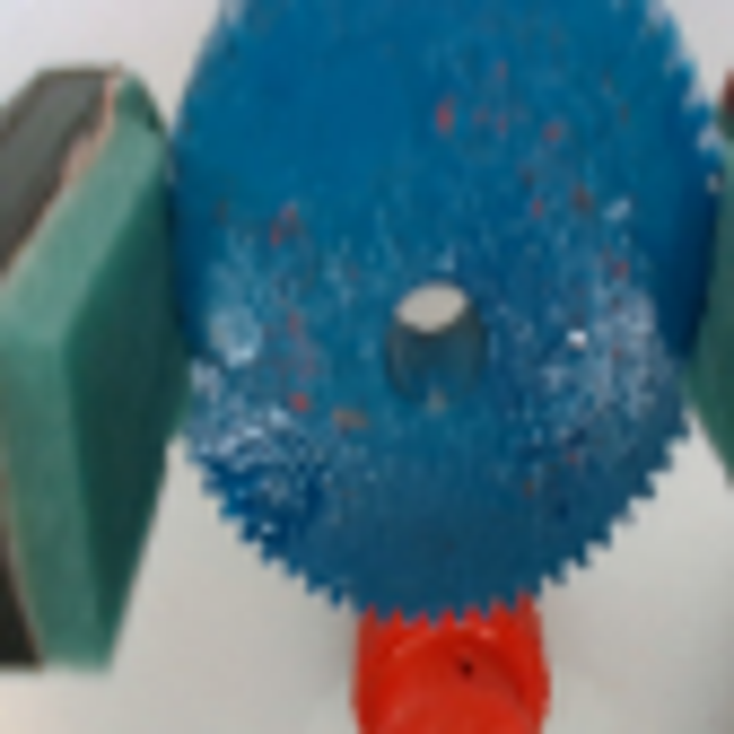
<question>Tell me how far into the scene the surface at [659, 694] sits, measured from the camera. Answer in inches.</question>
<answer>Roughly 17.3in from the viewpoint.</answer>
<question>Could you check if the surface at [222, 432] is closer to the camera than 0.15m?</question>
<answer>yes</answer>
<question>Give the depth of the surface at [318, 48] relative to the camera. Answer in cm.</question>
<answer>Approximately 8.7cm.</answer>
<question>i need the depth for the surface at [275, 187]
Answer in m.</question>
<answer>Close to 0.093m.</answer>
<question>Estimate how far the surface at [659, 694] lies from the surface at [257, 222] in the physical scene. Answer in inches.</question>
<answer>approx 19.3in</answer>
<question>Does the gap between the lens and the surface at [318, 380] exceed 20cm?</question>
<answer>no</answer>
